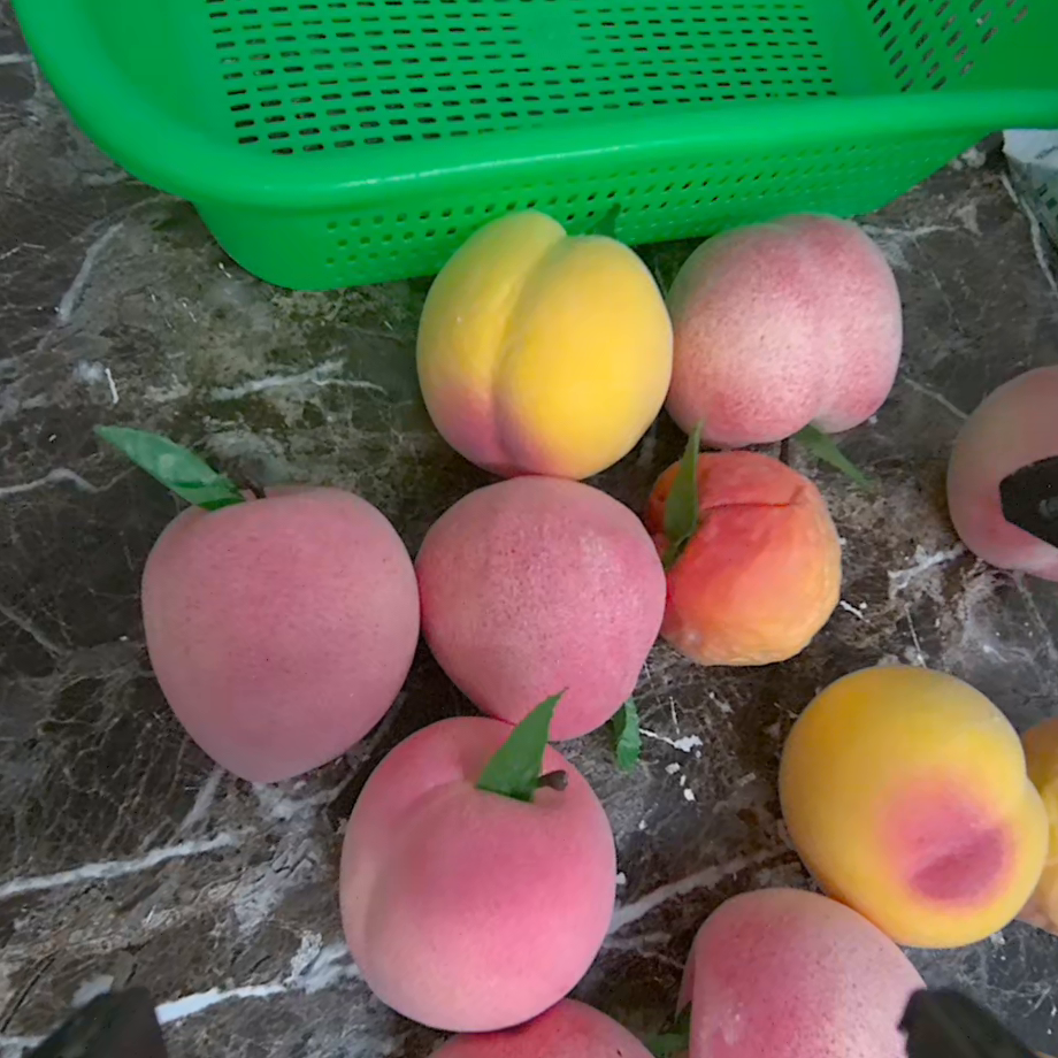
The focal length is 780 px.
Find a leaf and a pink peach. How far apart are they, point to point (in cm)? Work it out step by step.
Leaf: pixel (516, 766), depth ≈ 20.5 cm
Pink peach: pixel (539, 569), depth ≈ 21.5 cm
Offset in the image plane ≈ 4.9 cm
Depth offset = 21.5 - 20.5 = 1.0 cm
Straight-line distance = sqrt(offset in the image plane^2 + depth offset^2) = sqrt(4.9^2 + 1.0^2) = 5.0 cm
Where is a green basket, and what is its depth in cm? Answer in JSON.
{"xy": [363, 70], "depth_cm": 31.0}
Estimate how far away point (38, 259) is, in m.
0.272
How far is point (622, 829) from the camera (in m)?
0.275
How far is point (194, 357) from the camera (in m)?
0.277
